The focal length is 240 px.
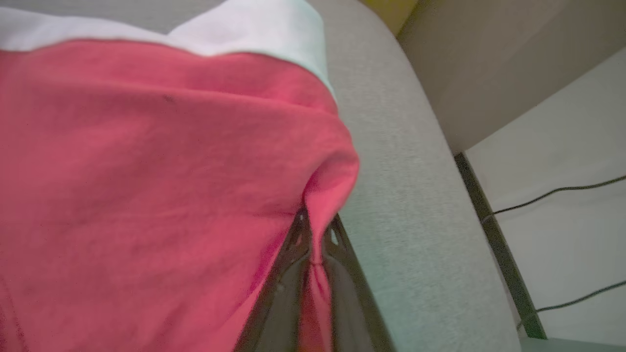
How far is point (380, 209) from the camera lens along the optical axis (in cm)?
18.0

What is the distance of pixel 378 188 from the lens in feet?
0.62

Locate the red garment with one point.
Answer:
[146, 171]

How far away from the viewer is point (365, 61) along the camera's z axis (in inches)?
10.20

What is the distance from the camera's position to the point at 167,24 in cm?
18.8

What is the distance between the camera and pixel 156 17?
0.19m

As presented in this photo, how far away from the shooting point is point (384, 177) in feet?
0.64
